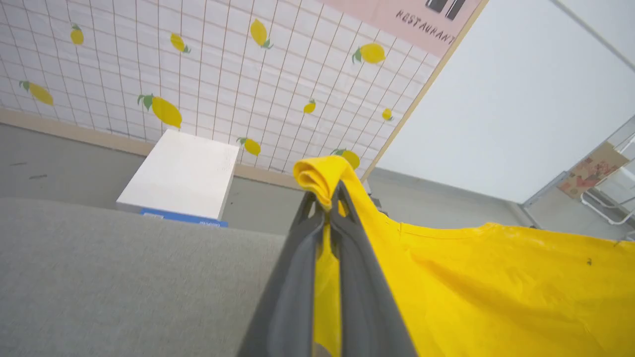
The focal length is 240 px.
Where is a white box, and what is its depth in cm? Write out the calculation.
Pixel: (181, 174)
Opposite edges: (138, 168), (229, 186)
Span in pixels = √((229 − 138)² + (186 − 168)²) = 93 px
Real span ≈ 23.4 cm
Distance = focal length × real span ÷ span in pixels = 240 × 23.4 ÷ 93 = 60.4 cm
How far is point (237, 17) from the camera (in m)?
0.547
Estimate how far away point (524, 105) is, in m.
0.982
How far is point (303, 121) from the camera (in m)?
0.747
